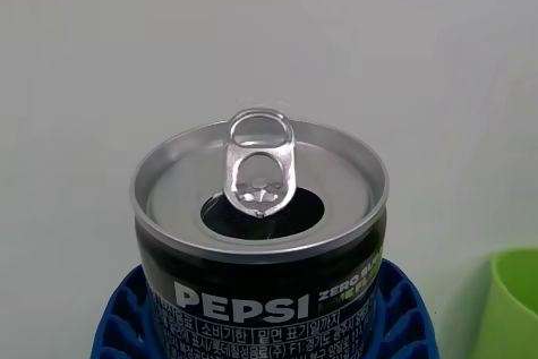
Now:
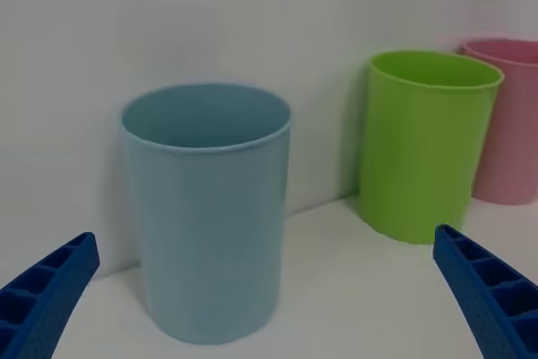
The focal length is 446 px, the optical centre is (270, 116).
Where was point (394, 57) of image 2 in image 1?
[526, 259]
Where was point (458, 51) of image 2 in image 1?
out of view
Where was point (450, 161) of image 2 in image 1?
out of view
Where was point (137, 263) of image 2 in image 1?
out of view
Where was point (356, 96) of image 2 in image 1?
[464, 306]
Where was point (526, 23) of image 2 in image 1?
out of view
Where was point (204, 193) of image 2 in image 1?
out of view
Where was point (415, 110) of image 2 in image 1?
out of view
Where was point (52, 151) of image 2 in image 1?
[25, 357]
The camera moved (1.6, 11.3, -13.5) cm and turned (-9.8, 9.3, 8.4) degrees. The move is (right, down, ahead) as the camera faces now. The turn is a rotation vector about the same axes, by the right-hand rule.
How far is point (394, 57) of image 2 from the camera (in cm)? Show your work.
Same point in image 1: (526, 259)
Lens distortion: small
With the camera's turn undone = (526, 259) rotated by (9.8, -9.3, -8.4) degrees = (442, 142)
Shift in y = 142 - 57 = 85 px
Pixels from centre = 142 - 116 = 26 px
Depth = (focal length · move down - pixels from centre · move ahead) / shift = (446 · 11.3 - 26 · (-13.5)) / 85 = (5039.8 - (-351)) / 85 = 5390.8 / 85 = 63.4 cm
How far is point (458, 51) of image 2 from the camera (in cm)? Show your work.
Same point in image 1: out of view, so can't triangulate
Depth by eye ≈ 70.1 cm
